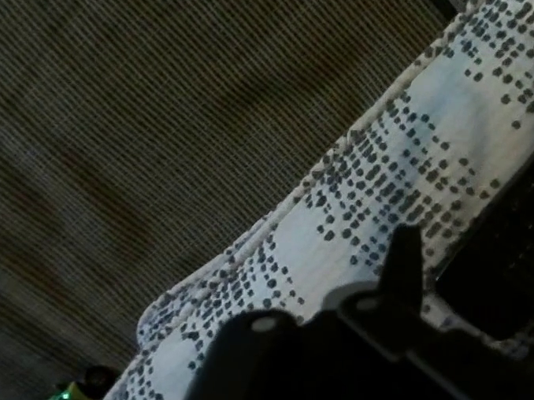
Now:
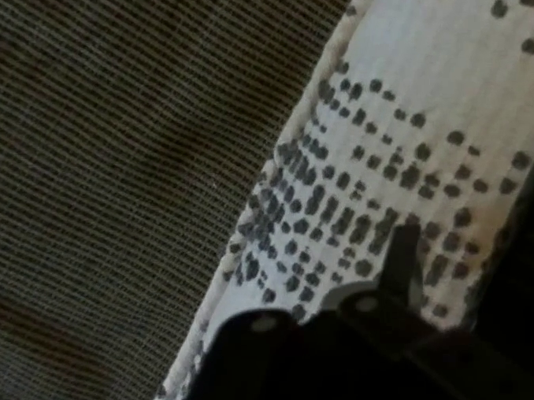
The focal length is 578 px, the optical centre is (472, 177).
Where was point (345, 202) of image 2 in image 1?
[391, 179]
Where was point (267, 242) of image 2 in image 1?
[335, 187]
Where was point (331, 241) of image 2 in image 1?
[377, 198]
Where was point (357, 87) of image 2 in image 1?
[414, 115]
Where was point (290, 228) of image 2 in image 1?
[353, 184]
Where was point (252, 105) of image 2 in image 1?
[312, 77]
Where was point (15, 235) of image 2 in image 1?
[113, 123]
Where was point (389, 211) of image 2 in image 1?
[416, 191]
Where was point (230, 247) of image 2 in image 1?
[303, 182]
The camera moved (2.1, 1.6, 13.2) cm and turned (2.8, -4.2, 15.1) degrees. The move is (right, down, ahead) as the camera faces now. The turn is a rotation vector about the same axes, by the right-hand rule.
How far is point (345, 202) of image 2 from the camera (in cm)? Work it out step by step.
Same point in image 1: (391, 179)
Lens distortion: small
Without the rotation = (391, 179) rotated by (-2.8, 4.2, -15.1) degrees = (440, 222)
Disparity in x = 440 − 345 = 95 px
Pixels from centre = 440 − 472 = -32 px
Depth = (focal length × move right − pixels from centre × move ahead) / disparity = (578 × 2.1 − (-32) × 13.2) / 95 = (1213.8 − (-422.4)) / 95 = 1636.2 / 95 = 17.2 cm
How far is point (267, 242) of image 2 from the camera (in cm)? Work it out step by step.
Same point in image 1: (335, 187)
Lens distortion: small
Without the rotation = (335, 187) rotated by (-2.8, 4.2, -15.1) degrees = (389, 244)
Disparity in x = 389 − 267 = 122 px
Pixels from centre = 389 − 472 = -83 px
Depth = (focal length × move right − pixels from centre × move ahead) / disparity = (578 × 2.1 − (-83) × 13.2) / 122 = (1213.8 − (-1095.6)) / 122 = 2309.4 / 122 = 18.9 cm
